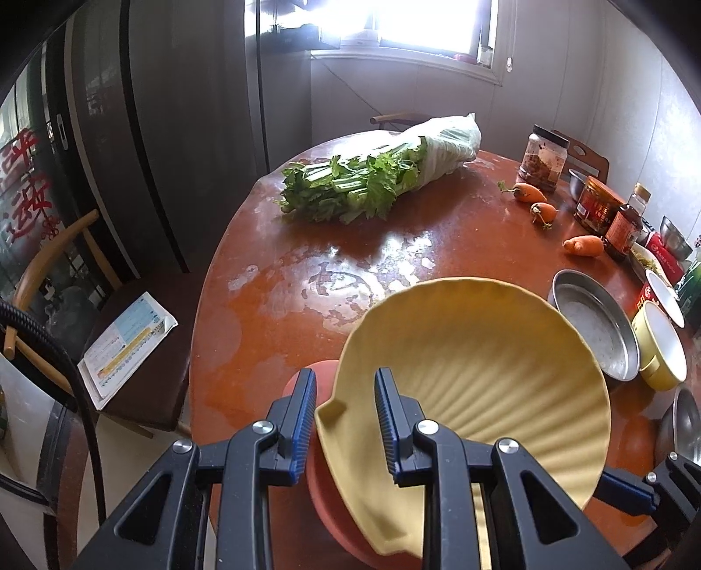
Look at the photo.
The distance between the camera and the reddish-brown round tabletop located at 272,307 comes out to 196 millimetres.
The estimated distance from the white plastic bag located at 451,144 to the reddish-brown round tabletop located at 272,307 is 308 millimetres.
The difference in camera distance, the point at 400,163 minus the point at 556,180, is -161 millimetres.
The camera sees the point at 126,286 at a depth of 626 millimetres.
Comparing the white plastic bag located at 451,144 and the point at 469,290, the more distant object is the white plastic bag located at 451,144.
